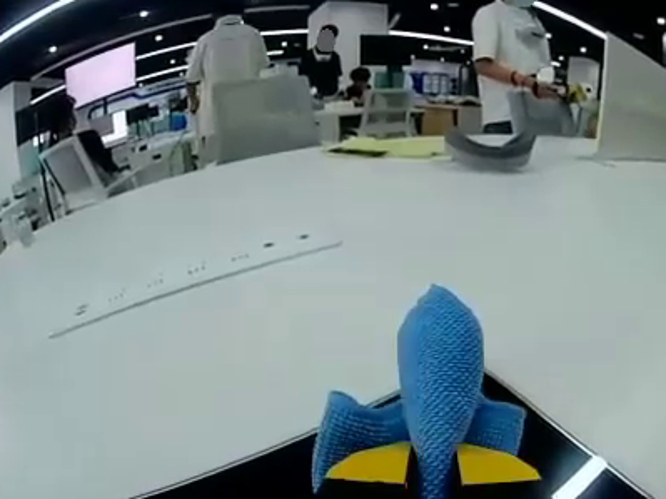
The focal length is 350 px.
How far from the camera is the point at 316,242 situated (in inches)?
12.81

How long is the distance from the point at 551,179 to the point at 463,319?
0.522m

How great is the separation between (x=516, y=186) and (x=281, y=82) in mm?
1278

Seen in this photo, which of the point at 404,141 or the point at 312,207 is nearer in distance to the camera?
the point at 312,207

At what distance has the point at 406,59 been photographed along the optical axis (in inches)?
138.02

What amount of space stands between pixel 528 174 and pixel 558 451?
0.545 metres

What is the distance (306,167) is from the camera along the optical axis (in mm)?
661

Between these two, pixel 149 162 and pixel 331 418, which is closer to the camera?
pixel 331 418

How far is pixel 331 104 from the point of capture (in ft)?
11.838

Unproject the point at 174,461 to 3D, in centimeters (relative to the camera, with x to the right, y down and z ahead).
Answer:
(-8.0, 9.1, 13.0)

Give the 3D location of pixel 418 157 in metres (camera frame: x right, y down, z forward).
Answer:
(0.162, -0.185, 0.674)

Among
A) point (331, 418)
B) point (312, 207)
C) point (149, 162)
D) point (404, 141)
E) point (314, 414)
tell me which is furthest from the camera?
point (149, 162)

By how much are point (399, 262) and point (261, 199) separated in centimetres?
27.5

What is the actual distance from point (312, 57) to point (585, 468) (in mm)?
4280

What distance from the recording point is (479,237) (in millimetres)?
305

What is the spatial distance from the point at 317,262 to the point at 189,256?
5.61 inches

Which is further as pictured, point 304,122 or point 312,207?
point 304,122

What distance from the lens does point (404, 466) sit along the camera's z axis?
3.17 inches

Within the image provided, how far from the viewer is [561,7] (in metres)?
3.554

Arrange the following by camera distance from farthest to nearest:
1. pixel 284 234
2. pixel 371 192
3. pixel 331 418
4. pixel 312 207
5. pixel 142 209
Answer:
pixel 142 209 > pixel 371 192 > pixel 312 207 > pixel 284 234 > pixel 331 418

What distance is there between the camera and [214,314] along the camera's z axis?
0.779 ft

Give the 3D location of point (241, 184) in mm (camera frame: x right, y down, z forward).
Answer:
(-164, -114, 599)

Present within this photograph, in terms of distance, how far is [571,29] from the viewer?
12.963 feet
